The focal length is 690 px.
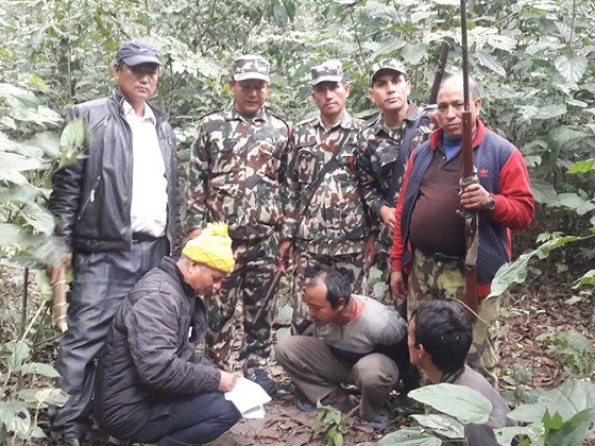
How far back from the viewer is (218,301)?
4.19m

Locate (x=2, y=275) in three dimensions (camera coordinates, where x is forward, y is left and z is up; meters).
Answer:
(5.06, 2.10, -0.38)

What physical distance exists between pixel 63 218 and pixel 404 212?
66.7 inches

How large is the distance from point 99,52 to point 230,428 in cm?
396

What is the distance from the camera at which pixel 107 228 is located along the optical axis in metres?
3.52

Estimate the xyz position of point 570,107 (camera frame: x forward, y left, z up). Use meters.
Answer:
(5.22, -2.10, 0.89)

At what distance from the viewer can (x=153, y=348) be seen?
123 inches

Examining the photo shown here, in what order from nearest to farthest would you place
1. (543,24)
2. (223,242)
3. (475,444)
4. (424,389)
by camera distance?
(424,389) → (475,444) → (223,242) → (543,24)

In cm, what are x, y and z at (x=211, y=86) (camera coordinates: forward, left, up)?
(547, 67, 107)

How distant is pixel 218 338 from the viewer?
13.9ft

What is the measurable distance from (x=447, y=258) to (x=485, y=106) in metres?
2.11

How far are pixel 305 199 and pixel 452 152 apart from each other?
120cm

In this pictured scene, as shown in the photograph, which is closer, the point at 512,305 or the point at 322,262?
the point at 322,262

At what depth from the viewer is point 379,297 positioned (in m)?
4.73

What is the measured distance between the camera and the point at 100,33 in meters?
5.34

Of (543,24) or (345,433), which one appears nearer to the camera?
(345,433)

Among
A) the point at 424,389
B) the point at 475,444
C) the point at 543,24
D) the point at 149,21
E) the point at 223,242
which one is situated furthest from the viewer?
the point at 149,21

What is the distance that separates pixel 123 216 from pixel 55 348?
117cm

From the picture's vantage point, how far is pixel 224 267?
3.29m

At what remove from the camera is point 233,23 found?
19.7 ft

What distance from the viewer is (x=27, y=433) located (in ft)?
9.19

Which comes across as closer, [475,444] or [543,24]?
[475,444]

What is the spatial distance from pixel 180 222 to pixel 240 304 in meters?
0.76
